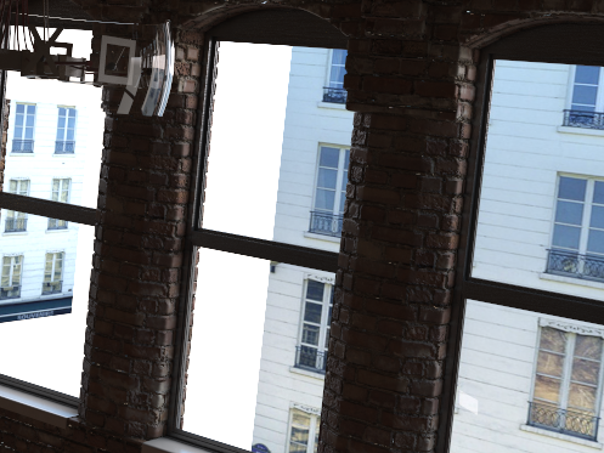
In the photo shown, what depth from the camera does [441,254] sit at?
446cm

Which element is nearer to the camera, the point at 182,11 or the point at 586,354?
the point at 586,354

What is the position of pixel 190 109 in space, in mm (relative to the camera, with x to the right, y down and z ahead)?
(-543, -568, 5234)

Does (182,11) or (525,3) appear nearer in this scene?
(525,3)

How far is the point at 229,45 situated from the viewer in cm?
519

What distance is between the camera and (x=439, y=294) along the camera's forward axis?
4.47 metres

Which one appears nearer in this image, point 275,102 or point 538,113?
point 538,113

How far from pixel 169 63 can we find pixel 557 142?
2136 mm

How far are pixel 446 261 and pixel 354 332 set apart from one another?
51 centimetres

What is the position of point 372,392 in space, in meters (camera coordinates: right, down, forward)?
(0.30, 0.70, 4.58)

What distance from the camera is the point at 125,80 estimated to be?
247cm

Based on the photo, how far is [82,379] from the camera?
18.4 feet

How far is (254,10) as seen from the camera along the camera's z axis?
16.6ft

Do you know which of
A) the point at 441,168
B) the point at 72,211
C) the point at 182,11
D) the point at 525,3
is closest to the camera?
the point at 525,3

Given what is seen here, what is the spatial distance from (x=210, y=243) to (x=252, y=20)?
1.09 meters

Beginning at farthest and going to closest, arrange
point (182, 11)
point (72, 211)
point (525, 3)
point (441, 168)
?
1. point (72, 211)
2. point (182, 11)
3. point (441, 168)
4. point (525, 3)

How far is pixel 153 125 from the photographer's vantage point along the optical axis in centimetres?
522

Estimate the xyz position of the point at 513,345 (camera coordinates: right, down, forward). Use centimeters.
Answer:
(87, 49, 441)

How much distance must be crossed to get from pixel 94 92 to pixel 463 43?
220cm

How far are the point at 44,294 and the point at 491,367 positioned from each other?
2.62 m

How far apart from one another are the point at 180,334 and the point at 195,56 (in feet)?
4.49

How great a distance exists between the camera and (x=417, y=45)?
4319 mm

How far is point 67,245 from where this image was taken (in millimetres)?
5792
